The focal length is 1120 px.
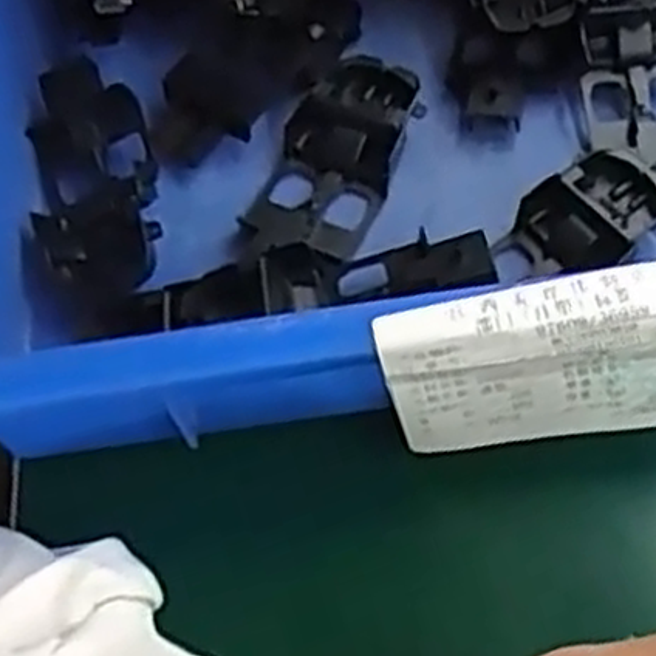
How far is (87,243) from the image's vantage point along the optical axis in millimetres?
416

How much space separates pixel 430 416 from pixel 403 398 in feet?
0.042

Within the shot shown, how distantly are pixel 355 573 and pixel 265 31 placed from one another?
217 mm

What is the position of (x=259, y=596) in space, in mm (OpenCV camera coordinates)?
(-20, 82, 361)

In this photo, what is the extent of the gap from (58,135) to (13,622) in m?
0.209

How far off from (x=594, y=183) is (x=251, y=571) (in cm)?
17.6

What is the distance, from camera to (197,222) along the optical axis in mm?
429

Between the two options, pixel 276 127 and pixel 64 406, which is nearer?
pixel 64 406

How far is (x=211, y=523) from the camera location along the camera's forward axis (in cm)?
37.3

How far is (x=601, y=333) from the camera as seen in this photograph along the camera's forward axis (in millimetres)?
310

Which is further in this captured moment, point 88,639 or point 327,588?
point 327,588

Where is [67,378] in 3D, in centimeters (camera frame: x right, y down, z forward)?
(-6.9, 1.3, 31.8)

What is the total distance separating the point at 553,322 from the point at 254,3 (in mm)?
210

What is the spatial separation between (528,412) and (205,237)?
5.70 inches

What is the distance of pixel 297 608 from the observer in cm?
35.9

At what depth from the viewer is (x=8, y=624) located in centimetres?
29.2

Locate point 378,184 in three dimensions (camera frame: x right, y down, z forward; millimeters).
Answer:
(19, -54, 418)

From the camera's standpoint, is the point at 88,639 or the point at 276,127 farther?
the point at 276,127

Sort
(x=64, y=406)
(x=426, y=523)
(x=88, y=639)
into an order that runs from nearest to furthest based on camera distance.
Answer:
(x=88, y=639), (x=64, y=406), (x=426, y=523)

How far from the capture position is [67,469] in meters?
0.388

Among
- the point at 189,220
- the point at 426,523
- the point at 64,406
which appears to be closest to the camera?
the point at 64,406

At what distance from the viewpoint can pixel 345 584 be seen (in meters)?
0.361

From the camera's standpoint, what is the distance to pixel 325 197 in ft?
1.390
